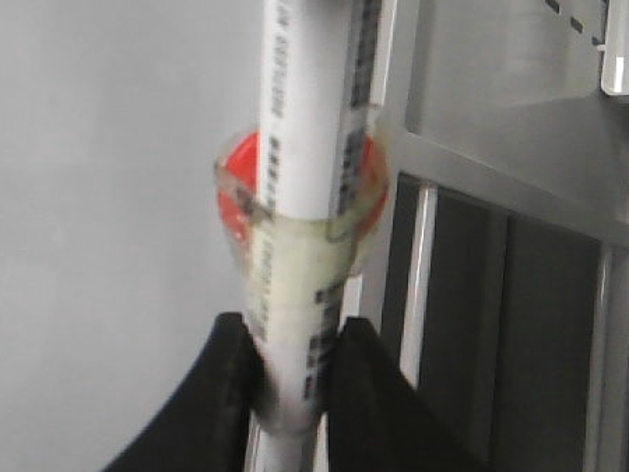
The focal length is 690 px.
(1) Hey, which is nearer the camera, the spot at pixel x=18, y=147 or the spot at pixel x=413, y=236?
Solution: the spot at pixel x=18, y=147
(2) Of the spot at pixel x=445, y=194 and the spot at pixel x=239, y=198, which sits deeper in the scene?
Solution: the spot at pixel x=445, y=194
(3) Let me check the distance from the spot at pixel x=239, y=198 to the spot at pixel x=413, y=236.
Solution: around 24.7 centimeters
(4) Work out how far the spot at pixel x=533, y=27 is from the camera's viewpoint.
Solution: around 43.7 centimeters
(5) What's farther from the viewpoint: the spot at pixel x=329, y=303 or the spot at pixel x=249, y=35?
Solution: the spot at pixel x=249, y=35
